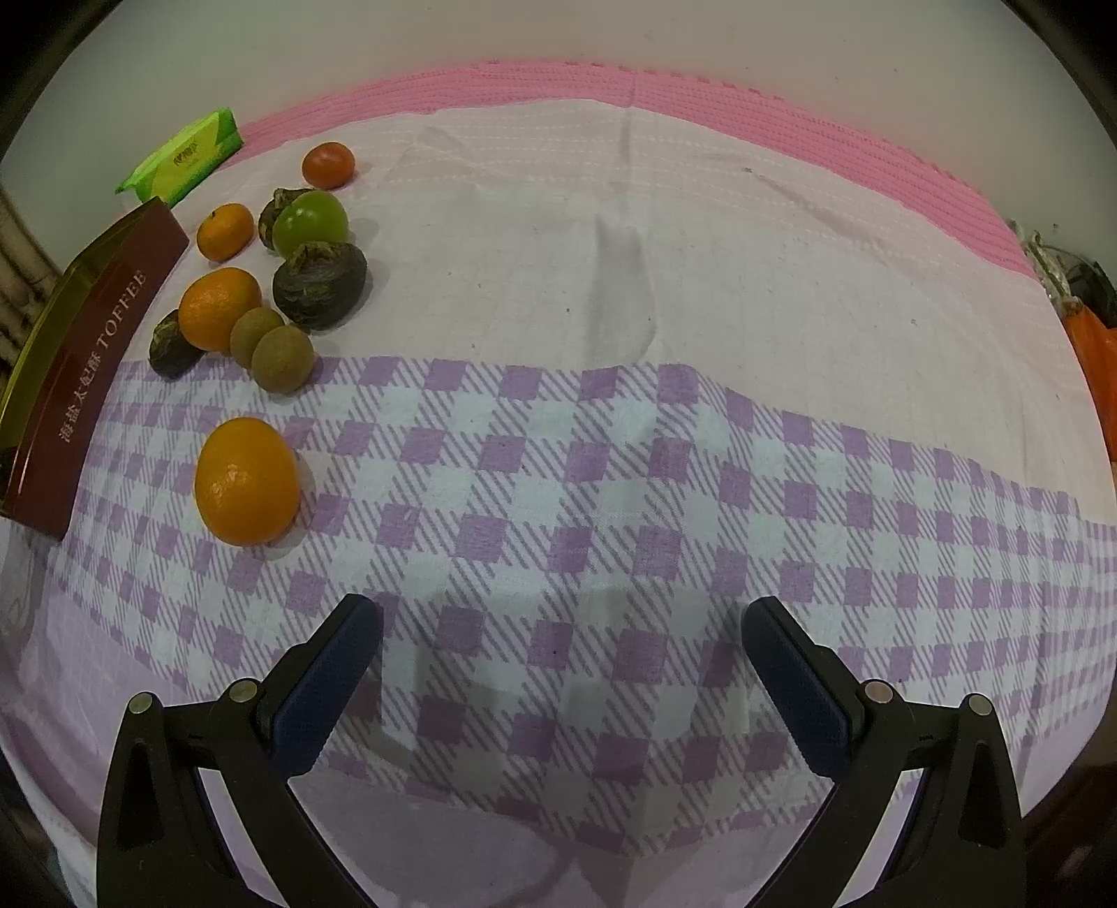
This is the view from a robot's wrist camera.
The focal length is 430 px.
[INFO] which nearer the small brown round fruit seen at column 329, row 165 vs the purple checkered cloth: the purple checkered cloth
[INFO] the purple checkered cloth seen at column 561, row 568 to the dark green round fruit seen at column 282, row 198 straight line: 22 centimetres
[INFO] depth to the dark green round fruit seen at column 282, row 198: 15 centimetres
